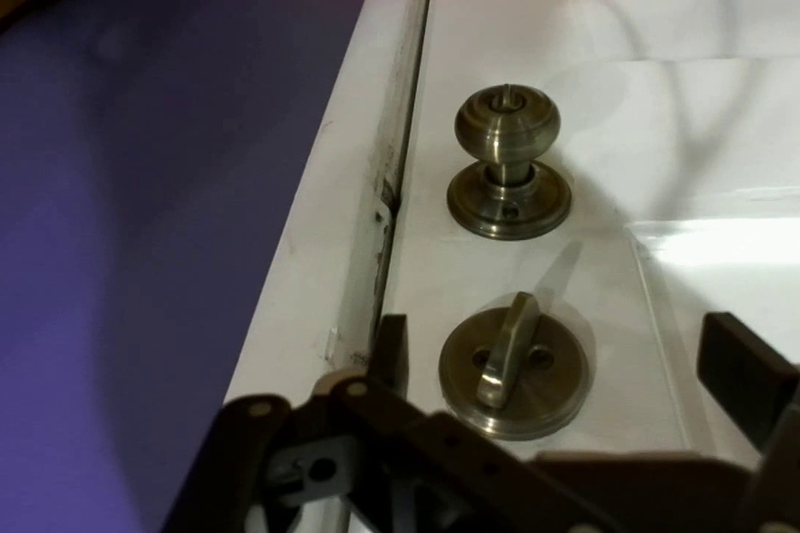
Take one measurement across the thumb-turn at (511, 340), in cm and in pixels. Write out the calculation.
Real size ≈ 4.9 cm
Edges: (486, 407), (530, 294)
Size in pixels = √((530 − 486)² + (407 − 294)²) = 121 px
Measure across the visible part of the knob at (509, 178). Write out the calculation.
Real size ≈ 7.6 cm
Edges: (509, 84), (509, 239)
Size in pixels = 239 − 84 = 155 px
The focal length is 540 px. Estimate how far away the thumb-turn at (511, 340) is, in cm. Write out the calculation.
Depth = focal length × real size / size in pixels = 540 × 4.9 / 121 = 21.9 cm
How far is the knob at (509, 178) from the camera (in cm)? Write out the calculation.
Depth = focal length × real size / size in pixels = 540 × 7.6 / 155 = 26.5 cm
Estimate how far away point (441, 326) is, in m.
0.25
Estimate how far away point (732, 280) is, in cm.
28.3
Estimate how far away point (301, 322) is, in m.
0.23
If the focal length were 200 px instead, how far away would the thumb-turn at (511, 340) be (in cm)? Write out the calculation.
Depth = focal length × real size / size in pixels = 200 × 4.9 / 121 = 8.1 cm
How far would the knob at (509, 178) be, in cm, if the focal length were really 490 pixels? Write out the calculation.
Depth = focal length × real size / size in pixels = 490 × 7.6 / 155 = 24.0 cm
